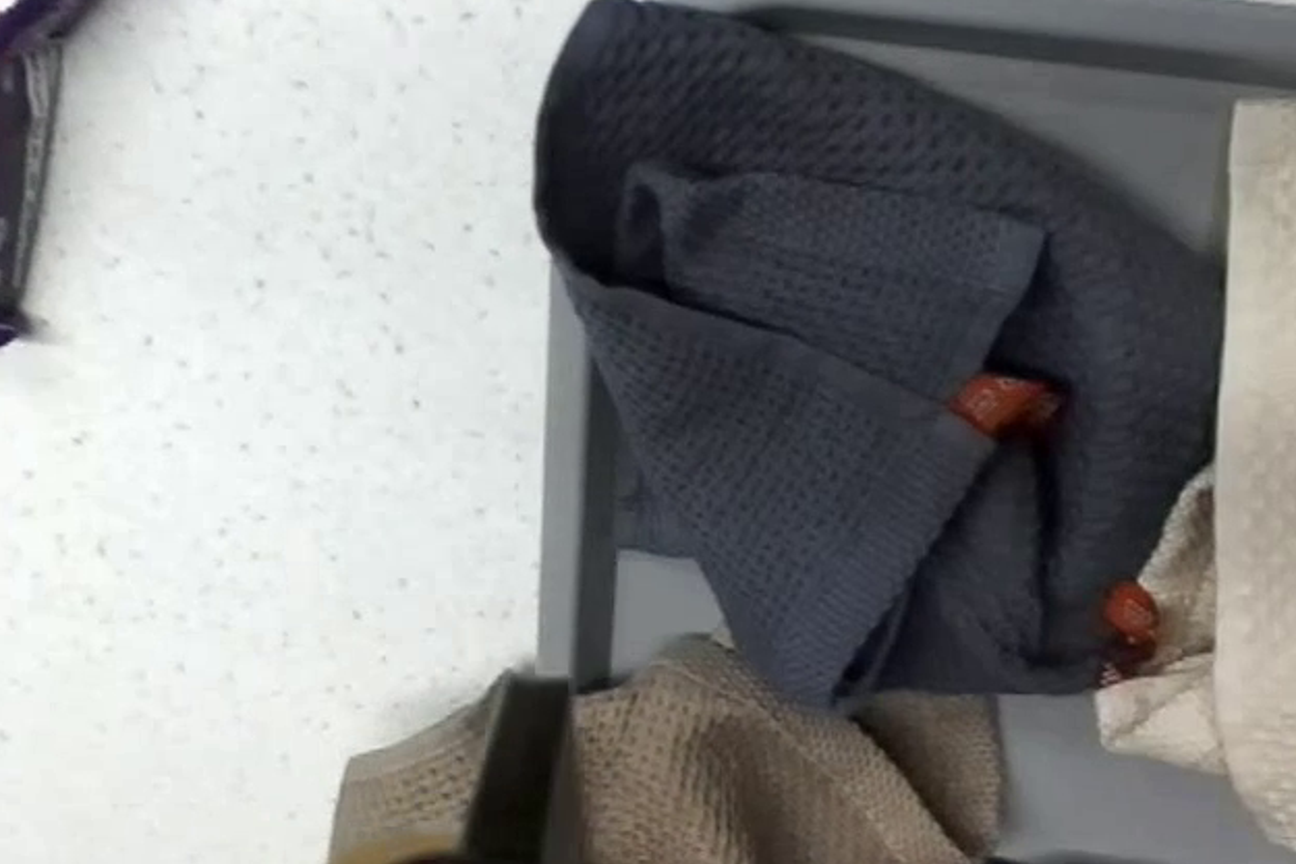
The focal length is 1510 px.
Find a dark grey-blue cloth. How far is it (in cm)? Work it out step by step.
Pixel: (836, 249)
Endpoints: (556, 256), (1159, 528)
Apparent span = √((1159 - 556)² + (528 - 256)²) = 662 px
True span ≈ 16.4 cm
Distance = focal length × true span / apparent span = 1510 × 16.4 / 662 = 37.4 cm
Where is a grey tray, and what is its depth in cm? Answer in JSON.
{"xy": [1112, 67], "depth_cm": 35.5}
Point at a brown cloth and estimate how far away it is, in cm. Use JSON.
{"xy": [772, 802], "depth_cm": 45.3}
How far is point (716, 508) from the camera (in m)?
0.387
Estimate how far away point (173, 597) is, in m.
0.473
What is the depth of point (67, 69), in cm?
39.2
